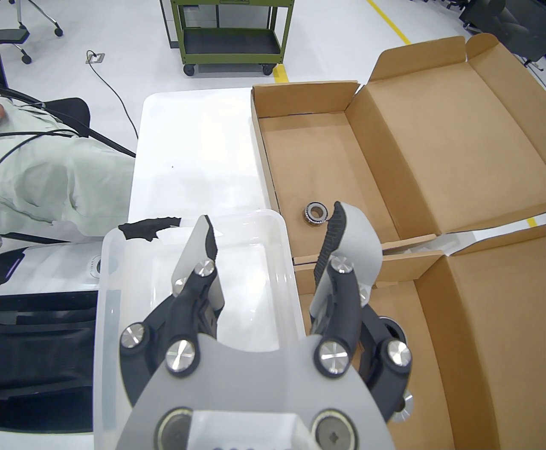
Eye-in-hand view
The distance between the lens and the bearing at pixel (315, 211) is 33.6 centimetres.
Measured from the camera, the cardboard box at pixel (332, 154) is 38.4 centimetres away.
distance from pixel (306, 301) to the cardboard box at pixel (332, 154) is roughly 26.8 centimetres
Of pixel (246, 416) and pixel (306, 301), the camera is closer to pixel (246, 416).
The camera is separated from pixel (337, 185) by 35.8 centimetres.
